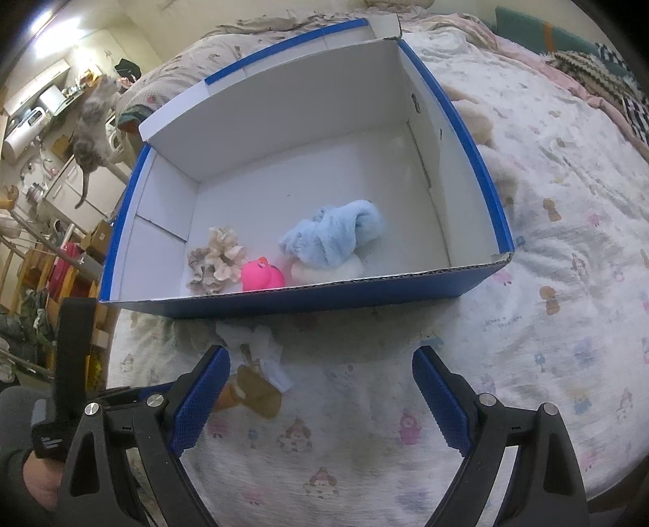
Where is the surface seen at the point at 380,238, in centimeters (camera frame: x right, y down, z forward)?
(5.4, -4.0, 22.8)

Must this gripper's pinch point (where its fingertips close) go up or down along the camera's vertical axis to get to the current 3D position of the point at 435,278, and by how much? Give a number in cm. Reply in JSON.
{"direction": "up", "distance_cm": 3.8}

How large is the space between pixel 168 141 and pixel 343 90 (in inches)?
9.14

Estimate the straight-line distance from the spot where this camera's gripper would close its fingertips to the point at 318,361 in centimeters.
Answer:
8.6

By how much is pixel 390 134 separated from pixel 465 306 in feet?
0.695

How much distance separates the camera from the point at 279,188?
28.4cm

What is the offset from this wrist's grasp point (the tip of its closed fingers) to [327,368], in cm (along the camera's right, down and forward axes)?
(0.3, 3.7, 7.4)

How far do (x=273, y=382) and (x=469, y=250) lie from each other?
186 mm

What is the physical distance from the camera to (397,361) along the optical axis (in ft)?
0.616

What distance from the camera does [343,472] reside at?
0.510 feet

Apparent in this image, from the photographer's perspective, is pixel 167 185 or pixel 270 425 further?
pixel 167 185

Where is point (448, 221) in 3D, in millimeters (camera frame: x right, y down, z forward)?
(106, -50, 188)

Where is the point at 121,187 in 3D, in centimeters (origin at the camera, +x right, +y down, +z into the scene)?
(-222.9, -104.0, 194.4)

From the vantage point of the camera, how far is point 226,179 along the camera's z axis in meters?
0.325

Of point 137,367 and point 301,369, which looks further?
point 137,367

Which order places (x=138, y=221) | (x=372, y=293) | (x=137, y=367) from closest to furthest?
1. (x=372, y=293)
2. (x=138, y=221)
3. (x=137, y=367)

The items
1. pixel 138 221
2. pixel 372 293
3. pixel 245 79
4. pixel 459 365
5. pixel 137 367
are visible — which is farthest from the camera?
pixel 137 367

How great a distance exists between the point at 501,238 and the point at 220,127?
313 mm

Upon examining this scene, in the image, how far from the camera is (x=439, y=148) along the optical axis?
16.3 cm

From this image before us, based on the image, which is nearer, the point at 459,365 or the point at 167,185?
the point at 459,365

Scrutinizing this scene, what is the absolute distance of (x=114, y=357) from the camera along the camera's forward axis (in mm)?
279

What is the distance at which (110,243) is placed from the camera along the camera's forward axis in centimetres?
19.9

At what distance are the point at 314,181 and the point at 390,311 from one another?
0.547ft

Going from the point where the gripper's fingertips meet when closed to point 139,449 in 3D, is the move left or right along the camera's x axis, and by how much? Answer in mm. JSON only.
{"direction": "left", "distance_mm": 52}

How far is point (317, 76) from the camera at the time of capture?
0.635 ft

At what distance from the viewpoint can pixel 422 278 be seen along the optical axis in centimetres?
10.6

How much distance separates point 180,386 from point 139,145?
0.733 meters
